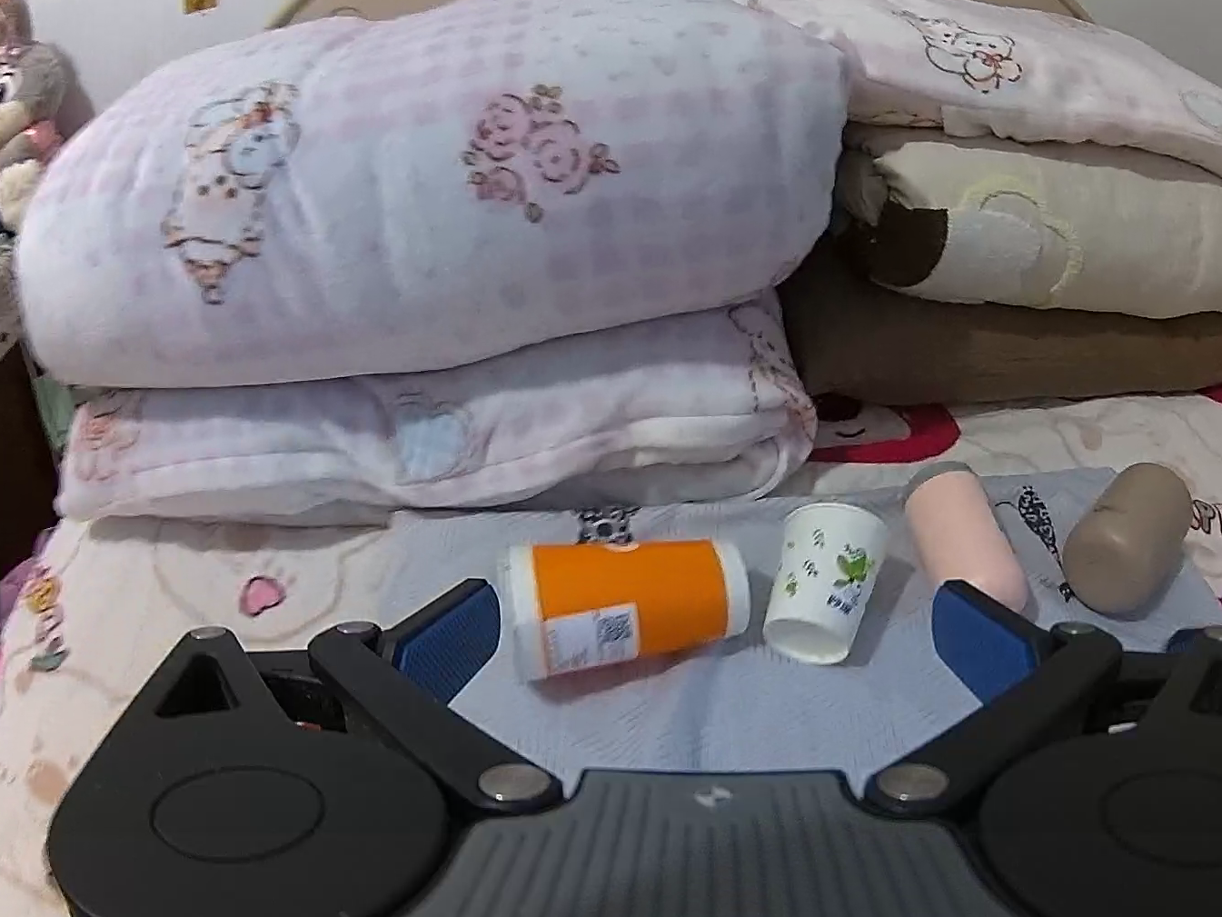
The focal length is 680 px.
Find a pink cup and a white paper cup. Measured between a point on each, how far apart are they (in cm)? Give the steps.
Pink cup: at (960, 541), depth ~ 40.8 cm
White paper cup: at (834, 545), depth ~ 39.3 cm
Offset across the image ~ 8.6 cm
Depth offset = 40.8 - 39.3 = 1.5 cm
Total distance = sqrt(offset across the image**2 + depth offset**2) = sqrt(8.6**2 + 1.5**2) = 8.7 cm
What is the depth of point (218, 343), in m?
0.357
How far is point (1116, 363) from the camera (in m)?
0.611
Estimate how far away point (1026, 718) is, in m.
0.071
